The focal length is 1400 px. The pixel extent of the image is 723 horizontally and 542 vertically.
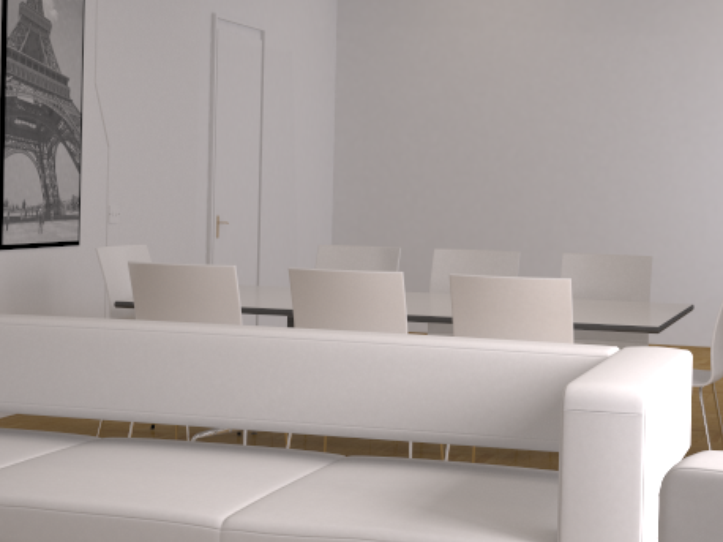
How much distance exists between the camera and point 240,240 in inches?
416

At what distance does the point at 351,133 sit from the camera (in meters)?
12.3

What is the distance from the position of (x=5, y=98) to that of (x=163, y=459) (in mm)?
4160

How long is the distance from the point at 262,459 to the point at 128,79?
17.3ft

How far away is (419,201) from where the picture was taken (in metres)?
12.1

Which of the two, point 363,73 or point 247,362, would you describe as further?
point 363,73

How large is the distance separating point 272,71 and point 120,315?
4.57 metres

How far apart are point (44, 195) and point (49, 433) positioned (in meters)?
3.86

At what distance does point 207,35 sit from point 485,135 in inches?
115

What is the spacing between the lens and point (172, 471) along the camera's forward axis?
11.8 feet

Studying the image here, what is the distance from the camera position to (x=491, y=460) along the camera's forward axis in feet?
21.3

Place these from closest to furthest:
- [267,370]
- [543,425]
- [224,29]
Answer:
[543,425] → [267,370] → [224,29]

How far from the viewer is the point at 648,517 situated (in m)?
2.88

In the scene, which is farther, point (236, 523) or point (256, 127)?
point (256, 127)

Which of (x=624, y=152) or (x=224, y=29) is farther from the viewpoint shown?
(x=624, y=152)

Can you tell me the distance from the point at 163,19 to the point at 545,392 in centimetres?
604

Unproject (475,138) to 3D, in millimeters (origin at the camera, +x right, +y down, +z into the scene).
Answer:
(978, -1134, 11898)

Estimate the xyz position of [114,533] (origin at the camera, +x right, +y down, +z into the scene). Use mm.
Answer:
(-549, 585, 3244)

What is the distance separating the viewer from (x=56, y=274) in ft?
26.2

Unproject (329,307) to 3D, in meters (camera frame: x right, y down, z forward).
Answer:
(-0.12, 0.14, 5.54)

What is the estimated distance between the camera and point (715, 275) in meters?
11.3

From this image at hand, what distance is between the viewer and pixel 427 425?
3.63 m

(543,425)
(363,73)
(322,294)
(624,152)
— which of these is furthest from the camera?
(363,73)
